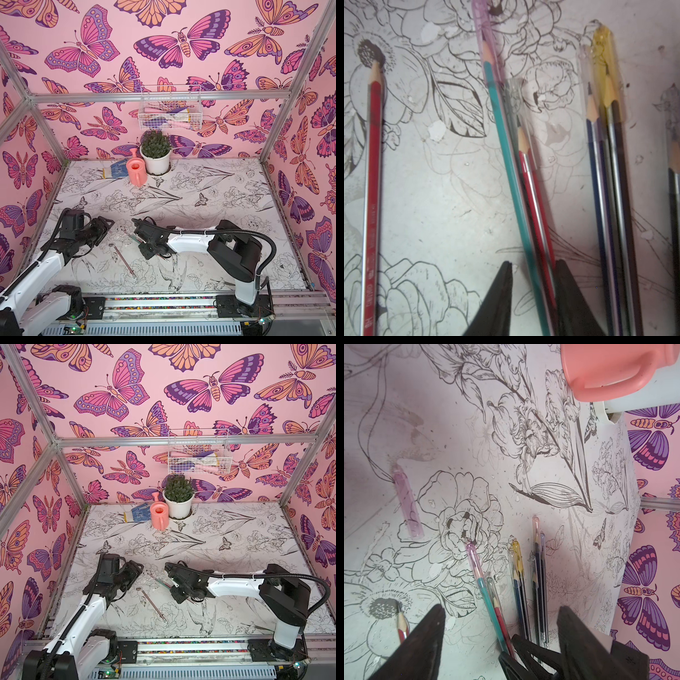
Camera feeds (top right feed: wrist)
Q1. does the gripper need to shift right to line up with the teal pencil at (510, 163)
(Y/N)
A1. N

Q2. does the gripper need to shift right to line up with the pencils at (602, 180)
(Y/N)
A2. Y

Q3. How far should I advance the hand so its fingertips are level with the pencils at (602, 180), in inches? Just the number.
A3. 0.8

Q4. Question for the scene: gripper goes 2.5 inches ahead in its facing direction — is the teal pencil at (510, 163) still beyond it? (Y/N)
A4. N

